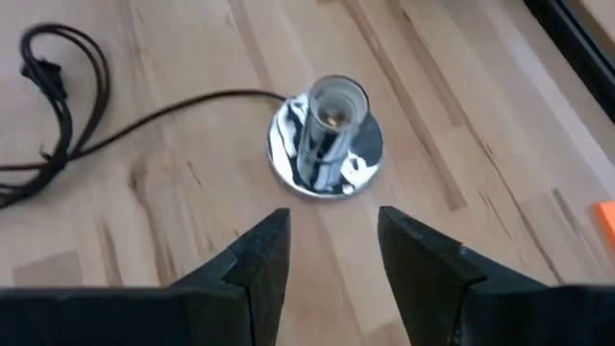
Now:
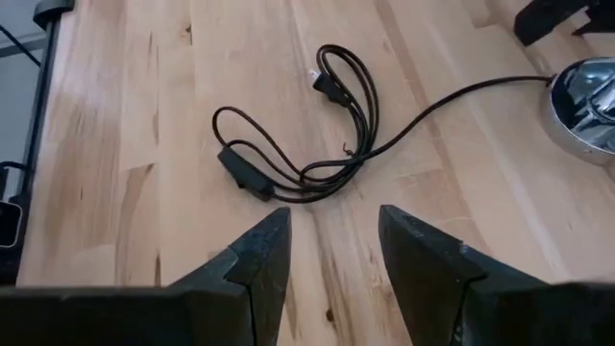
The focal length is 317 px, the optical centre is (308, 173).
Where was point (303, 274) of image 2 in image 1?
[135, 273]
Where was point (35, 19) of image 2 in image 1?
out of view
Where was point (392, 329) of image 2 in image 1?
hidden
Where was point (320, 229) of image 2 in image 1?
[154, 222]
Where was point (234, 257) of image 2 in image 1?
on the gripper
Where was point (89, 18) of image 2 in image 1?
out of view
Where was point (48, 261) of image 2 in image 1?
out of view
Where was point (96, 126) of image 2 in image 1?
out of view
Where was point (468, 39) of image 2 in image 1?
[311, 15]
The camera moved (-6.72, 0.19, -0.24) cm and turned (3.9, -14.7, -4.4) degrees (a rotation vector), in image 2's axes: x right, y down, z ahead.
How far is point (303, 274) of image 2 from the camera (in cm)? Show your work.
In image 1: (135, 273)
Lens distortion: small
Corrected for the turn = (135, 273) rotated by (-3.9, 14.7, 4.4) degrees = (220, 276)
Parallax in x = 220 − 303 = -83 px
Pixels from centre = 220 − 308 = -88 px
Depth = (focal length × move right − pixels from centre × move ahead) / parallax = (317 × (-6.72) − (-88) × (-0.24)) / (-83) = (-2130.24 − 21.12) / (-83) = -2151.36 / (-83) = 25.9 cm
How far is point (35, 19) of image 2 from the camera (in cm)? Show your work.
In image 1: out of view, so can't triangulate
Estimated depth ≈ 43.7 cm
